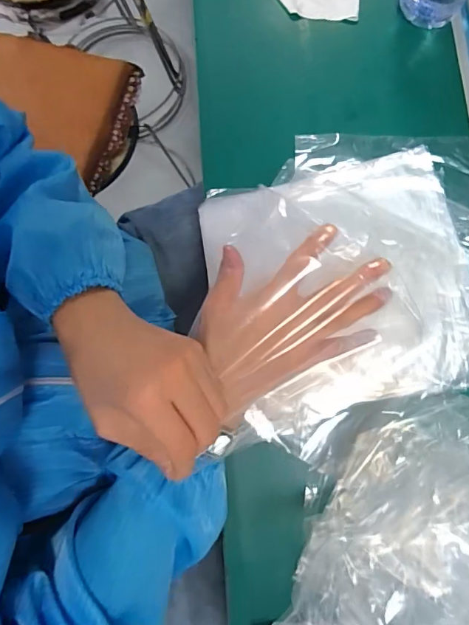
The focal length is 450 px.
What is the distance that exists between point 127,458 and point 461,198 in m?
0.403

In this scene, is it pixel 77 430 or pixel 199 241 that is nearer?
pixel 77 430

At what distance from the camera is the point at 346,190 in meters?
0.444

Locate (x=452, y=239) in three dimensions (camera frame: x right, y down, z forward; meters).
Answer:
(0.230, -0.082, 0.438)

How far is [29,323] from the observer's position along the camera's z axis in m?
0.441

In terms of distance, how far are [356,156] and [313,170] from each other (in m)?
0.049

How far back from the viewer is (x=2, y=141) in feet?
1.221

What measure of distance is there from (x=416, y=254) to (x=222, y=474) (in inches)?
10.99

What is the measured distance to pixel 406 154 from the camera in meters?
0.444

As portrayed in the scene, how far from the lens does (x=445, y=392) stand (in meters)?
0.431

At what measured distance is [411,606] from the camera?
1.361 ft

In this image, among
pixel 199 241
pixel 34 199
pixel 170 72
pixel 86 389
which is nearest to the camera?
pixel 86 389

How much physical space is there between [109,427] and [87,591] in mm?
149

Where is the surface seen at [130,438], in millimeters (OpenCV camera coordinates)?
(-68, 80, 329)

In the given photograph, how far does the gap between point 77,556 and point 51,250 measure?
243mm

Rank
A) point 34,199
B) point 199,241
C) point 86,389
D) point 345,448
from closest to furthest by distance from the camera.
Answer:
1. point 86,389
2. point 34,199
3. point 345,448
4. point 199,241

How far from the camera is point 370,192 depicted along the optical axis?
440 mm

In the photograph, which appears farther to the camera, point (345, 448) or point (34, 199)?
point (345, 448)

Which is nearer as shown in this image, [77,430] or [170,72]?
[77,430]

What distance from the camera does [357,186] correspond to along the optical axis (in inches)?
17.40

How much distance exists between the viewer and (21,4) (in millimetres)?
775

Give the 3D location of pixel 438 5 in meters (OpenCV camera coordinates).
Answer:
(0.229, -0.347, 0.431)

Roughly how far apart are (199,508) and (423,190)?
365 mm
